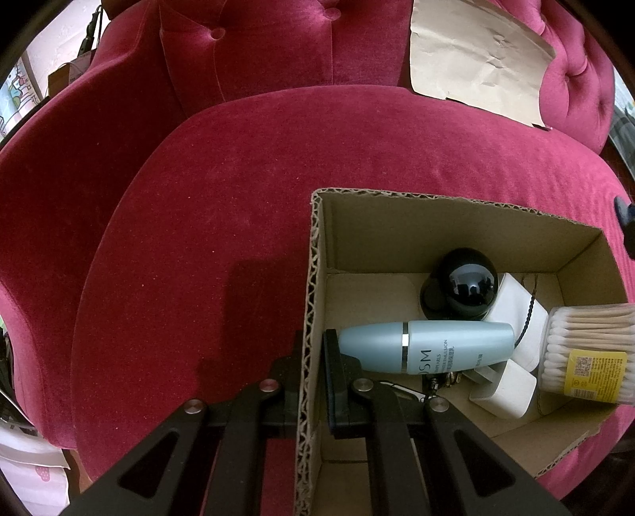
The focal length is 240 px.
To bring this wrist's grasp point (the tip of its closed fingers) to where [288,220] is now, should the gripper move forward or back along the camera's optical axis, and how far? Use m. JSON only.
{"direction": "forward", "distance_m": 0.044}

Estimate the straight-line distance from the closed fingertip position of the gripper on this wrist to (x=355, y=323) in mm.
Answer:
25

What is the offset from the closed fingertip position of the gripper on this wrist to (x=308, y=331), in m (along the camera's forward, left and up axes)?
(-0.053, 0.001, 0.016)

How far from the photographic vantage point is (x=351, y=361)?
0.094 metres

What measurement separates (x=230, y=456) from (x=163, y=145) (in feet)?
1.236

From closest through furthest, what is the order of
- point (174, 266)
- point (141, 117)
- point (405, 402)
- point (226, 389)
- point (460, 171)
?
point (405, 402) < point (226, 389) < point (174, 266) < point (460, 171) < point (141, 117)

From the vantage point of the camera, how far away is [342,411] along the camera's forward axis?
6.8cm

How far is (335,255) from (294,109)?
0.787 feet

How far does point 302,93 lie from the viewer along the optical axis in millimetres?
284

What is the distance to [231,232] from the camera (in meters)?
0.175

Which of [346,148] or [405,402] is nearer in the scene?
[405,402]

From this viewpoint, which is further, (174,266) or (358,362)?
(174,266)

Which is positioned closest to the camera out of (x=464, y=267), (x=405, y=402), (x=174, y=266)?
(x=405, y=402)

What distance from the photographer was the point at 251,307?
0.146 m

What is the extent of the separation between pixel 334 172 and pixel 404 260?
106 mm

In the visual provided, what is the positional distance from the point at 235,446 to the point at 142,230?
8.63 inches

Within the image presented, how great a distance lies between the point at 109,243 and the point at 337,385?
10.40 inches

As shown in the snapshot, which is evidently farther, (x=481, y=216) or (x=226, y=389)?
(x=226, y=389)

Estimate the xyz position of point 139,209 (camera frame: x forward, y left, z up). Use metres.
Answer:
(0.207, 0.186, 0.069)

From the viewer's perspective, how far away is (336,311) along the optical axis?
0.139m

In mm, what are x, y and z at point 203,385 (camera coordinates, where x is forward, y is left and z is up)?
(125, 66, -67)

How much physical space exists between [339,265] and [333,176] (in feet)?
0.302

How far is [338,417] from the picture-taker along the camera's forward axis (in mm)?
66

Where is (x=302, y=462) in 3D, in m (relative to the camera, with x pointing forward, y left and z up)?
(0.053, 0.003, -0.052)

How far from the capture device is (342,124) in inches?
9.08

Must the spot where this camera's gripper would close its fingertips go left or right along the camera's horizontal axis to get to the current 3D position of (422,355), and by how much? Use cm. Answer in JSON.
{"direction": "right", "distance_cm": 4.7}

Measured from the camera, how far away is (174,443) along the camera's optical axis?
52 mm
